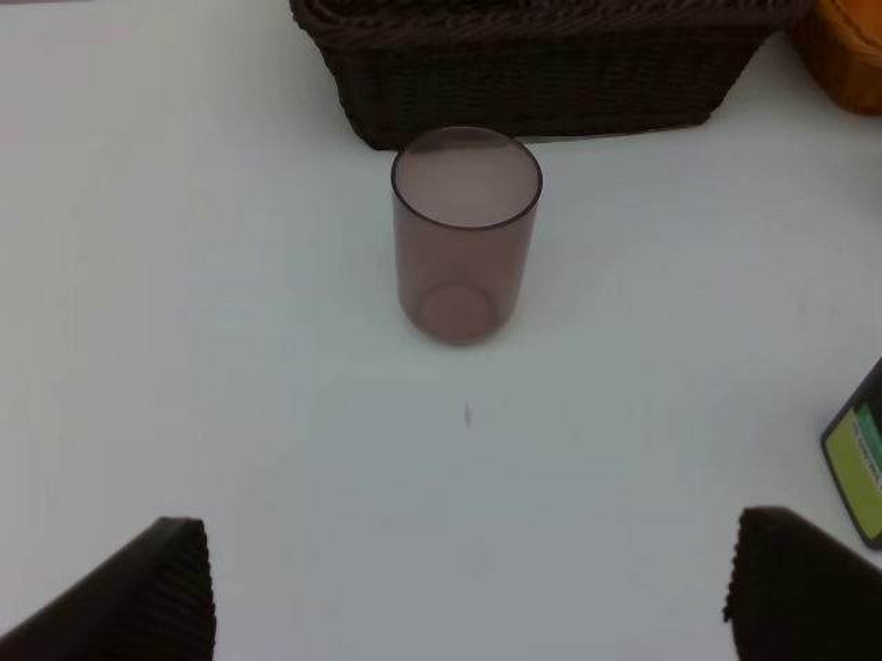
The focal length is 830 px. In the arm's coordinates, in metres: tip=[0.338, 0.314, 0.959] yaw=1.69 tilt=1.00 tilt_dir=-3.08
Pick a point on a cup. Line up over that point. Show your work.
Cup: at (466, 185)
Spot straight below the gripper: below the image
Gap right in the image ~ 0.021 m
Gap up in the image ~ 0.239 m
Image right, in the arm's axes = (cos(yaw), sin(yaw)) = (cos(1.69), sin(1.69)) = (-0.119, 0.993)
Image up, in the arm's axes = (-sin(yaw), cos(yaw)) = (-0.993, -0.119)
Move = gap right * image right + gap up * image up = 0.021 * (-0.119, 0.993) + 0.239 * (-0.993, -0.119) = (-0.240, -0.008) m
Goal = tip + move = (0.338, 0.314) + (-0.240, -0.008) = (0.098, 0.306) m
Length of the move = sqrt((-0.240)**2 + (-0.008)**2) = 0.240 m
Lined up before the move (within 0.02 m)? 0.240 >= 0.02, so no
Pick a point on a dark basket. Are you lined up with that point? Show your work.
Dark basket: at (513, 68)
Spot straight below the gripper: below the image
Gap right in the image ~ 0.052 m
Gap up in the image ~ 0.346 m
Image right, in the arm's axes = (cos(yaw), sin(yaw)) = (cos(1.69), sin(1.69)) = (-0.119, 0.993)
Image up, in the arm's axes = (-sin(yaw), cos(yaw)) = (-0.993, -0.119)
Move = gap right * image right + gap up * image up = 0.052 * (-0.119, 0.993) + 0.346 * (-0.993, -0.119) = (-0.350, 0.010) m
Goal = tip + move = (0.338, 0.314) + (-0.350, 0.010) = (-0.012, 0.324) m
Length of the move = sqrt((-0.350)**2 + 0.010**2) = 0.350 m
Lined up (within 0.02 m)? 0.350 >= 0.02, so no
